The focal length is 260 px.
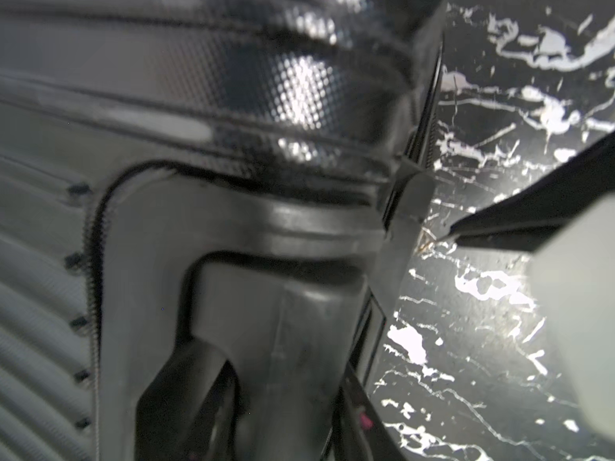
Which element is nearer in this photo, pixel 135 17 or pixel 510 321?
pixel 135 17

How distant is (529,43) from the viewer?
202mm

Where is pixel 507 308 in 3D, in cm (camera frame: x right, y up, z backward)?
(16.5, -6.0, -23.5)

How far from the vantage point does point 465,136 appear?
0.22m

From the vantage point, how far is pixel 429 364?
0.850 ft

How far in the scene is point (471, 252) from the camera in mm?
234

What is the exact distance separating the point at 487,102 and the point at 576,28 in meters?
0.06

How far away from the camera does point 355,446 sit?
0.07 meters

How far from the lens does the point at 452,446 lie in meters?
0.27

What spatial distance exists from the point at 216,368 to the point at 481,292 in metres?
0.24

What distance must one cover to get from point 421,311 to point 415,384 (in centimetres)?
6.9

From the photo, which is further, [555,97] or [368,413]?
[555,97]

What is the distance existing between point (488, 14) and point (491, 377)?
0.901 ft

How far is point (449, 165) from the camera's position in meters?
0.23

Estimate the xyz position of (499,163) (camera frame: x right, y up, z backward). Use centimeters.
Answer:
(14.9, 5.0, -21.9)

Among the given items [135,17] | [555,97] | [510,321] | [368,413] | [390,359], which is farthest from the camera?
[390,359]

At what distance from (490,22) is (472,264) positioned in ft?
0.57

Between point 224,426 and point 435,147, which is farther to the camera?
point 435,147

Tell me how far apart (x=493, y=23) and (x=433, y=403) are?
0.998ft

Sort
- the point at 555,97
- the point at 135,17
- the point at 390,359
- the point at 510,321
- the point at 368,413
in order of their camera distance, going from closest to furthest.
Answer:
the point at 135,17 → the point at 368,413 → the point at 555,97 → the point at 510,321 → the point at 390,359

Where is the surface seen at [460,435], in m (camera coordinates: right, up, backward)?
(0.141, -0.178, -0.263)

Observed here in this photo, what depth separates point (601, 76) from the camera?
196mm

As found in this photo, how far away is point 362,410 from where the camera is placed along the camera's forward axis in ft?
0.24
